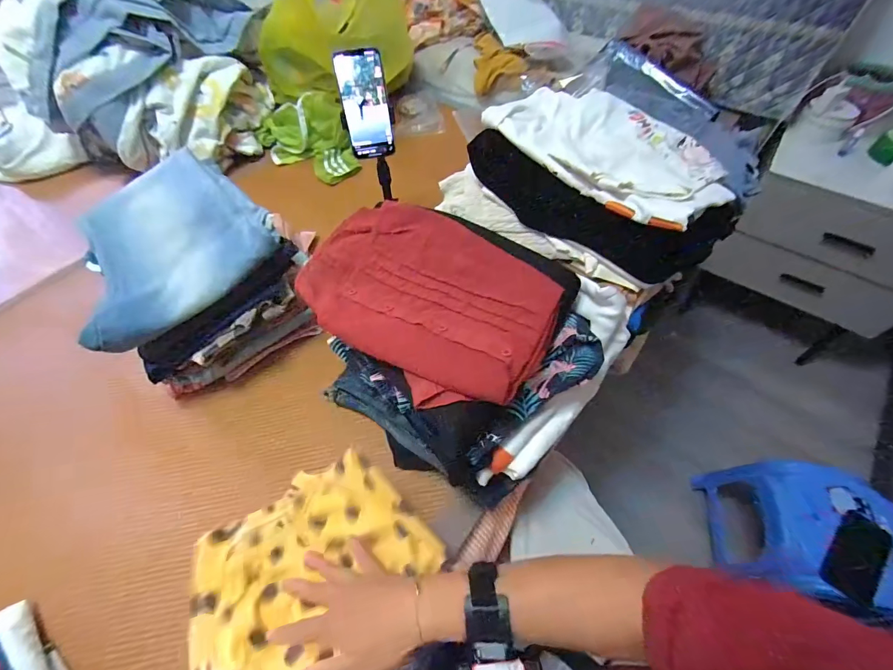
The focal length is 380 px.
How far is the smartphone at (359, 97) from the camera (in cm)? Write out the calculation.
Edge pixels: (354, 50), (373, 158)
Physical span parallel to the image plane ≈ 17.9 cm
Span in the image = sqrt((373 - 354)^2 + (158 - 50)^2) = 110 px
Depth = focal length * physical span / span in the image = 380 * 17.9 / 110 = 61.8 cm
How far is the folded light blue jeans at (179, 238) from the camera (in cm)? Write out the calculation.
Edge pixels: (79, 343), (271, 214)
Physical span parallel to the image plane ≈ 33.7 cm
Span in the image = sqrt((271 - 79)^2 + (343 - 214)^2) = 231 px
Depth = focal length * physical span / span in the image = 380 * 33.7 / 231 = 55.4 cm
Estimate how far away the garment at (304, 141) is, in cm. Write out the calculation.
Edge pixels: (299, 97), (337, 184)
Physical span parallel to the image plane ≈ 22.4 cm
Span in the image = sqrt((337 - 299)^2 + (184 - 97)^2) = 95 px
Depth = focal length * physical span / span in the image = 380 * 22.4 / 95 = 89.6 cm
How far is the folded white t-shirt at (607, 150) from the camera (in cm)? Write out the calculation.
Edge pixels: (488, 107), (696, 218)
Physical span parallel to the image plane ≈ 30.4 cm
Span in the image = sqrt((696 - 488)^2 + (218 - 107)^2) = 236 px
Depth = focal length * physical span / span in the image = 380 * 30.4 / 236 = 48.9 cm
